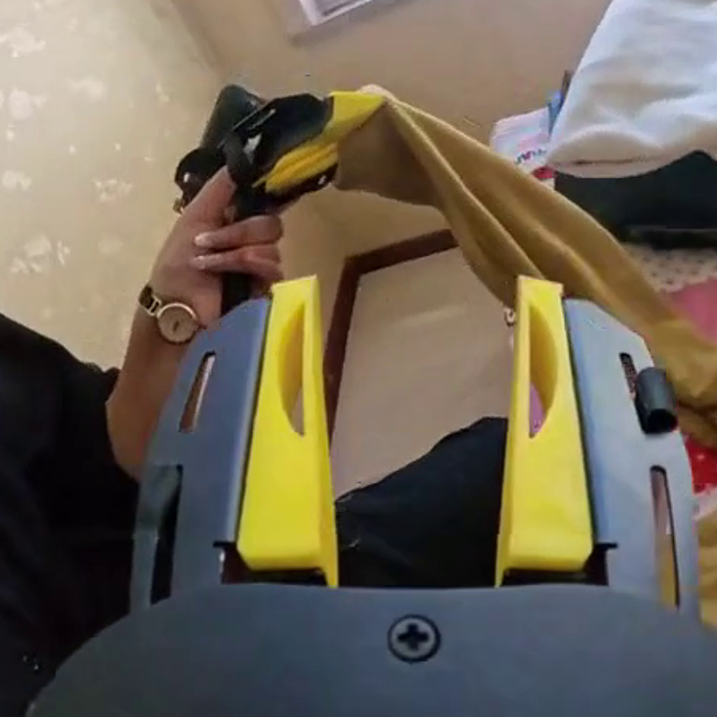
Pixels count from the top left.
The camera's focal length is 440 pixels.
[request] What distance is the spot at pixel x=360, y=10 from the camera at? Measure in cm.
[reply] 85.0 cm.
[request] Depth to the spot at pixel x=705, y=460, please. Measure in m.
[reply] 0.258 m.
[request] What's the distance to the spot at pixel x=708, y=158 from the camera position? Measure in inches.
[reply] 11.6 in.
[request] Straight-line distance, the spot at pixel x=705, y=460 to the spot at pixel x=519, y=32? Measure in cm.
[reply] 103.8 cm.
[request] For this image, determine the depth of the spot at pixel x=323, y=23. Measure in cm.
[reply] 87.5 cm.
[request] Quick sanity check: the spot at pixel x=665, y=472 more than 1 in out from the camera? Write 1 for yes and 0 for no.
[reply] 1
